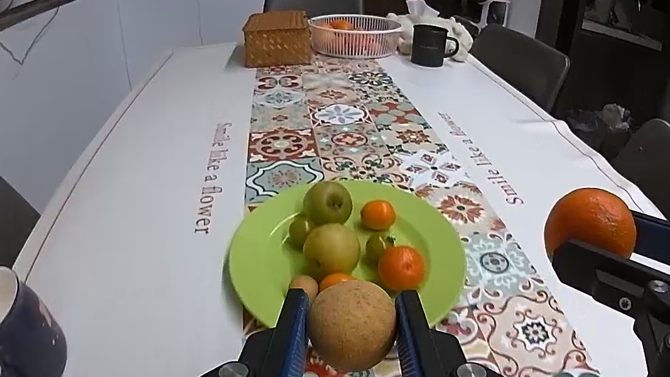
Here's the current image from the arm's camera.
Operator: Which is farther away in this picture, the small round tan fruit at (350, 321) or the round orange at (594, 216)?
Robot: Of the small round tan fruit at (350, 321) and the round orange at (594, 216), the camera is farther from the round orange.
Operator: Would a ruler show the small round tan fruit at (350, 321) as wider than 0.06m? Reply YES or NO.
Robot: NO
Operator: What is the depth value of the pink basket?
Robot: In camera coordinates, the pink basket has a depth of 0.885m.
